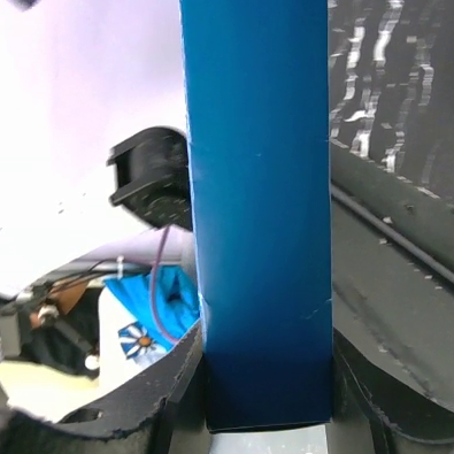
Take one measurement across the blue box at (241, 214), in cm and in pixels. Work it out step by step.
Physical size ~ 3.2 cm
Opposite edges: (193, 215), (329, 213)
Apparent size = sqrt((329 - 193)**2 + (215 - 213)**2) = 136 px
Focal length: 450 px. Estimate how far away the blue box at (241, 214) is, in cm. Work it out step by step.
Distance from the camera = focal length * physical size / apparent size = 450 * 3.2 / 136 = 10.6 cm
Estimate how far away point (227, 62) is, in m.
0.10
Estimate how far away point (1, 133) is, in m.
0.63
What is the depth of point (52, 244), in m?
0.45
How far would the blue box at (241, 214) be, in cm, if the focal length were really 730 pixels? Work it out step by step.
Distance from the camera = focal length * physical size / apparent size = 730 * 3.2 / 136 = 17.2 cm
